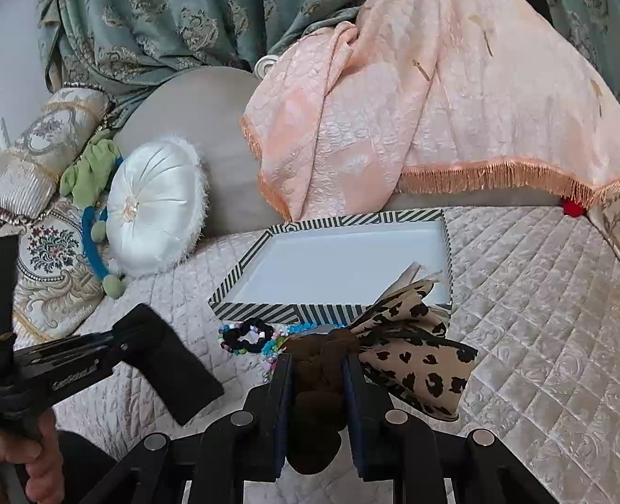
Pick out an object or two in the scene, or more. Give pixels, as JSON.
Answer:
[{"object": "leopard-print bow", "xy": [405, 355]}]

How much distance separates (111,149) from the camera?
2.585 ft

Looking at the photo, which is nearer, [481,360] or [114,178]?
[481,360]

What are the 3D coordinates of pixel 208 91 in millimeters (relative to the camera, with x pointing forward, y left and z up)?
(667, 276, 453)

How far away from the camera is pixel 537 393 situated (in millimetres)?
173

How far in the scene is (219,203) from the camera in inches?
29.41

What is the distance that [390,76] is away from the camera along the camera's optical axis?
0.489m

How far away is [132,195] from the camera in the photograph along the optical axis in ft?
2.138

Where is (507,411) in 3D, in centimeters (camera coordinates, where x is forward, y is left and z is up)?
(17.2, -17.2, -13.0)

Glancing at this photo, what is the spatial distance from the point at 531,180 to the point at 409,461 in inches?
22.51

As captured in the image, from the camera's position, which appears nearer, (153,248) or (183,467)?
(183,467)

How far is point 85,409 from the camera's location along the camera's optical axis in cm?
31.1

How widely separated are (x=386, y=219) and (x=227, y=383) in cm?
35.9

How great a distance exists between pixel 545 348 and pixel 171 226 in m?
0.725

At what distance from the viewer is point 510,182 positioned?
0.426 metres

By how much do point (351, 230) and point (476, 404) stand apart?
0.368 m

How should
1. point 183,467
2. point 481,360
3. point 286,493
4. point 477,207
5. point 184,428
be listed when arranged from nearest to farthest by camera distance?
point 183,467
point 286,493
point 481,360
point 184,428
point 477,207

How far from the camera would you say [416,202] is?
0.541 meters
